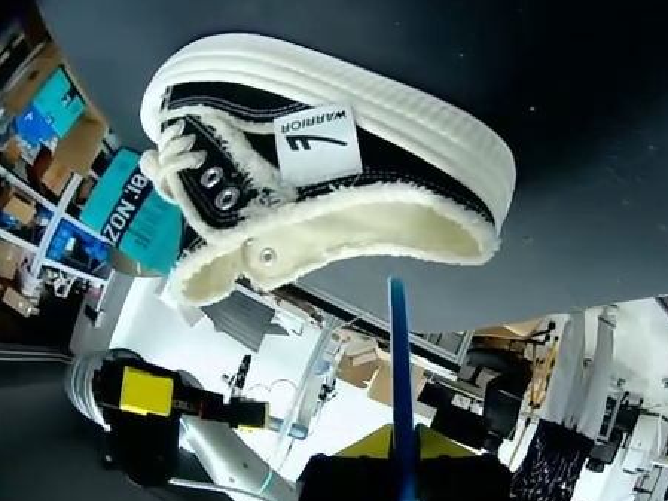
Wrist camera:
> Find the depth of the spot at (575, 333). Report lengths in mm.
1432 mm
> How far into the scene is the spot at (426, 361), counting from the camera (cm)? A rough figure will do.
134 cm
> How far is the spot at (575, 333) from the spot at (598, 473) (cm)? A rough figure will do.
311 cm
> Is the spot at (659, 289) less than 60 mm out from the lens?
No
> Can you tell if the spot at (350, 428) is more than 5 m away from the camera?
No
